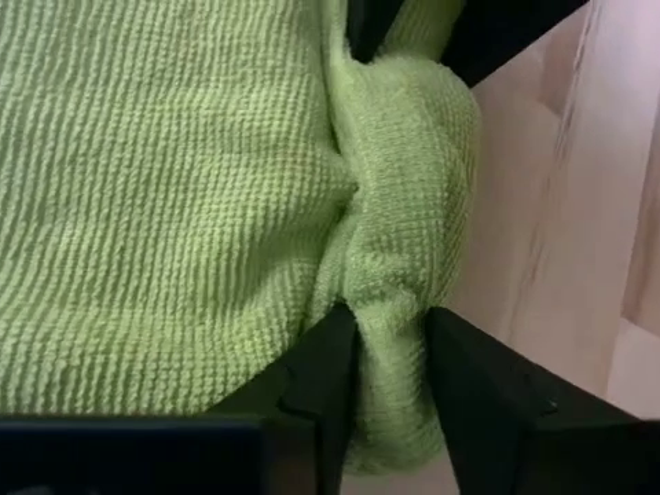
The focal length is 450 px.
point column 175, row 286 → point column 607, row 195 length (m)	0.135
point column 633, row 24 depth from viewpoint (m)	0.156
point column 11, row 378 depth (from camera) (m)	0.082
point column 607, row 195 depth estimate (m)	0.142
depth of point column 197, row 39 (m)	0.106
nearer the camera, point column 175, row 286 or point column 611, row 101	point column 175, row 286
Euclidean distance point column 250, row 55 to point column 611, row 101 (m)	0.123
